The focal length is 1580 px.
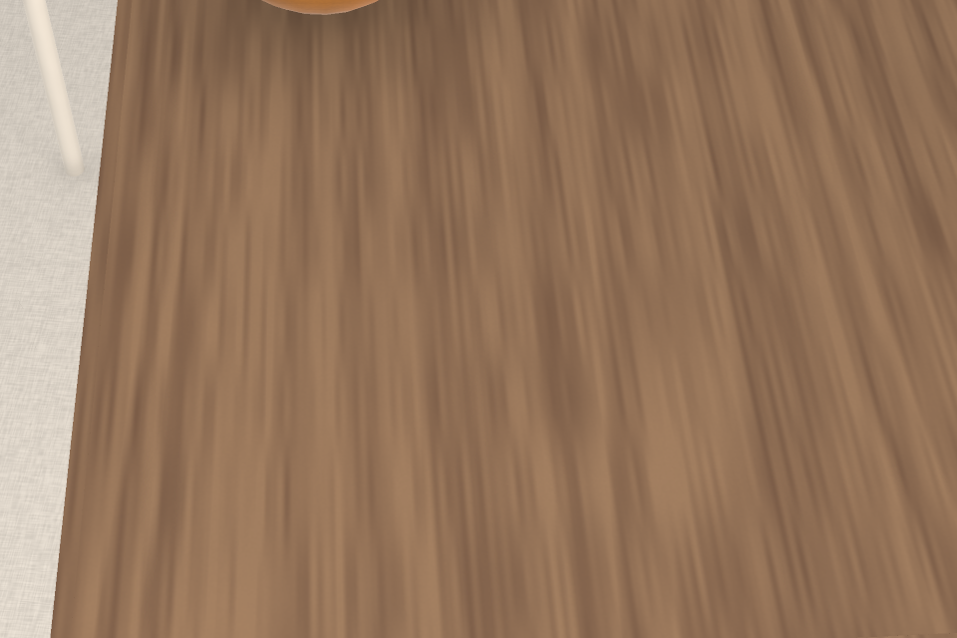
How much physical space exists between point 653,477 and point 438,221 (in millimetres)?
88

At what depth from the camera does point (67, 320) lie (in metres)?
2.110

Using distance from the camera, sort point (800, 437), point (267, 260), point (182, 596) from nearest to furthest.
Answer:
point (182, 596) → point (800, 437) → point (267, 260)

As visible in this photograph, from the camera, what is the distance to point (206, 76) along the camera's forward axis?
1.383 ft

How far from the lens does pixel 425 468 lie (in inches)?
13.71

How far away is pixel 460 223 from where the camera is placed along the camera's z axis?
39.3cm

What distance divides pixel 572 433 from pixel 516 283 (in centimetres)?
4.5

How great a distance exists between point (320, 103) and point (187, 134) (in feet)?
0.117

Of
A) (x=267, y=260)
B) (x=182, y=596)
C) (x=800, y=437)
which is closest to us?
(x=182, y=596)

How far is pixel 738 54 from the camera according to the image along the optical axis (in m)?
0.434

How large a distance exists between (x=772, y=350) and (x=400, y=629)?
0.113m

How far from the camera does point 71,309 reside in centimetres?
212.2

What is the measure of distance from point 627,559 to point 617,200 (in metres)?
0.103

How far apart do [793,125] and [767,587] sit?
0.458 feet

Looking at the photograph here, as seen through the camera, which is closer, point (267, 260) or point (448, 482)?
point (448, 482)

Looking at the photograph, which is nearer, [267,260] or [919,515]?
[919,515]

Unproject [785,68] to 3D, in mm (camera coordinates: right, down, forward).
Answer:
(84, -69, 432)

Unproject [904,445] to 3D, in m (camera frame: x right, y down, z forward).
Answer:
(0.096, 0.029, 0.356)

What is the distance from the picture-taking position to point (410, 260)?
1.262ft

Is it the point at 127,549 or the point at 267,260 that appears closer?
the point at 127,549

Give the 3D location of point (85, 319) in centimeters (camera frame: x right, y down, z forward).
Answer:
(-9.2, 0.0, 37.0)

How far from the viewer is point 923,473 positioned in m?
0.352

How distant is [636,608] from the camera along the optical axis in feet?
1.079
